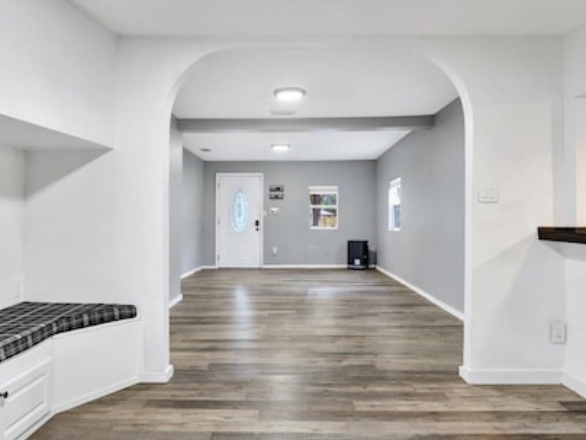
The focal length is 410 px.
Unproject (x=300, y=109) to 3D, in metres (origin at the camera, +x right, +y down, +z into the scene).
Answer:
(0.09, -1.30, 4.87)

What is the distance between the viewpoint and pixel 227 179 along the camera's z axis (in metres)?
8.79

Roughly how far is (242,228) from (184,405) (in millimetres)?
6547

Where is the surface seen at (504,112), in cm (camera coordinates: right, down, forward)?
(136, -70, 270)

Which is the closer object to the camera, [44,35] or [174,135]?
[44,35]

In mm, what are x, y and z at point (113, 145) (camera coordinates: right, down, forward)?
(-1144, -472, 2624)

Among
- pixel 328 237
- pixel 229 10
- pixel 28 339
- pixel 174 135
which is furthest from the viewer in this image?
pixel 328 237

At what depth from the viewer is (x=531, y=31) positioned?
263 cm

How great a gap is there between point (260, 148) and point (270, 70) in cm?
389

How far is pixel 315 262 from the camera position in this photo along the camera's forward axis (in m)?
8.93

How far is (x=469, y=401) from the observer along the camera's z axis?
247cm

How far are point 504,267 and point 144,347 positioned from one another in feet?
7.80

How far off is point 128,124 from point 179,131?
2.70 m

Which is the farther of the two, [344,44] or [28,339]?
[344,44]

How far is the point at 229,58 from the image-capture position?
127 inches

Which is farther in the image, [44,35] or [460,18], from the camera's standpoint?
[460,18]

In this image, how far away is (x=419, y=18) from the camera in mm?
2466

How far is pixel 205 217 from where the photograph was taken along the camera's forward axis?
8.73 meters

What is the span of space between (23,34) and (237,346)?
8.56ft

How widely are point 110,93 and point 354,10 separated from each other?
5.16ft

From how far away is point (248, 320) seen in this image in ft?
14.4

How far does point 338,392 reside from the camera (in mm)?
2577

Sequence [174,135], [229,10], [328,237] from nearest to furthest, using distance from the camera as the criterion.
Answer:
[229,10] < [174,135] < [328,237]
